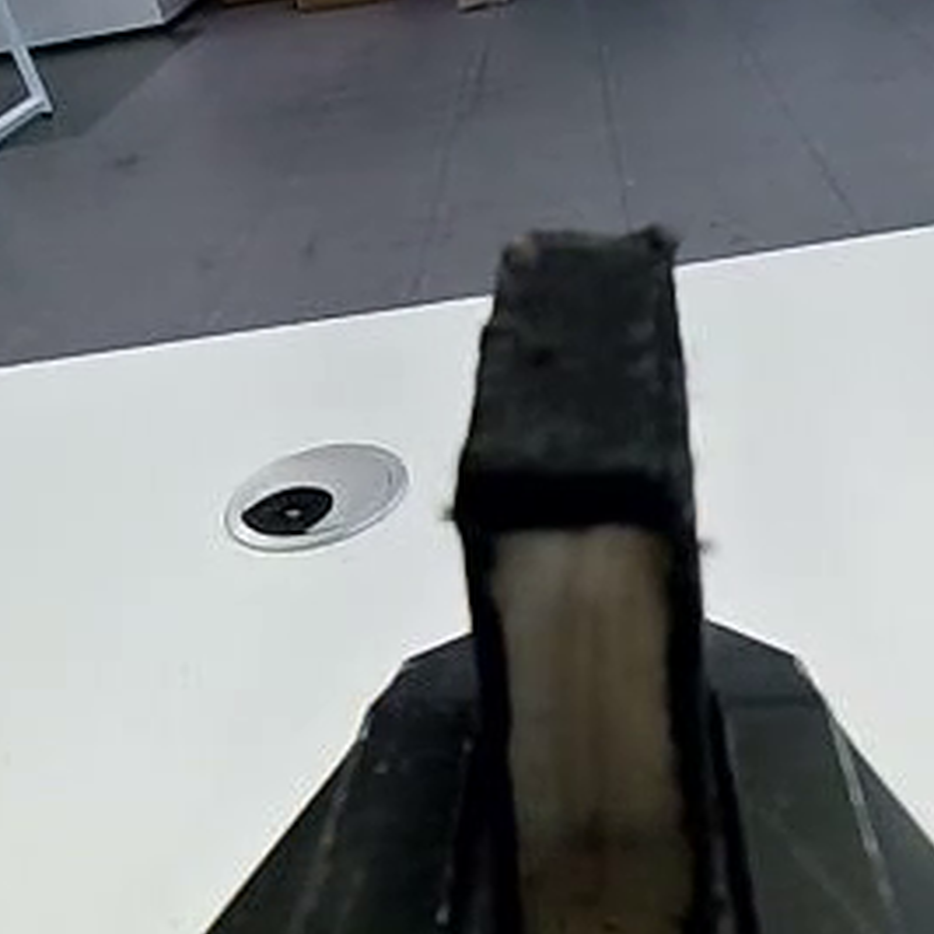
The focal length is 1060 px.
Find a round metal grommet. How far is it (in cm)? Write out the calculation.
Position in the image: (320, 494)
Endpoints: (229, 527), (405, 468)
Span in pixels = √((405 − 229)² + (527 − 468)²) = 186 px
Actual span ≈ 5.8 cm
Distance = focal length × actual span ÷ span in pixels = 1060 × 5.8 ÷ 186 = 33.1 cm
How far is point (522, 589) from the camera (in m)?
0.061
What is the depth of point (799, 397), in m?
0.343
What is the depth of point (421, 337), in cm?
41.9
